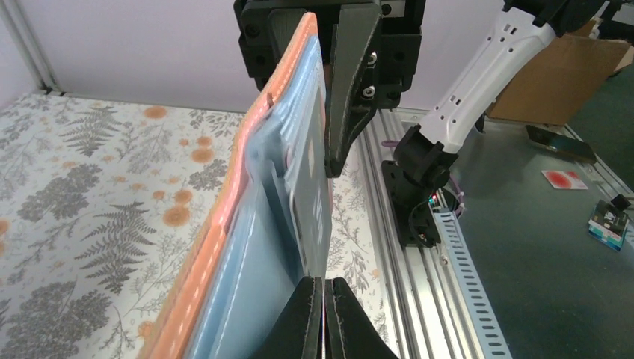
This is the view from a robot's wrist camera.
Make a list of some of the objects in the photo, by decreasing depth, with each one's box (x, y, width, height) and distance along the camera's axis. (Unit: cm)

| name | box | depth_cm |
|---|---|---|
| black smartphone | [526, 125, 71, 39] | 79.0 |
| red and white card | [542, 171, 46, 19] | 70.9 |
| small blue box | [588, 200, 41, 51] | 62.5 |

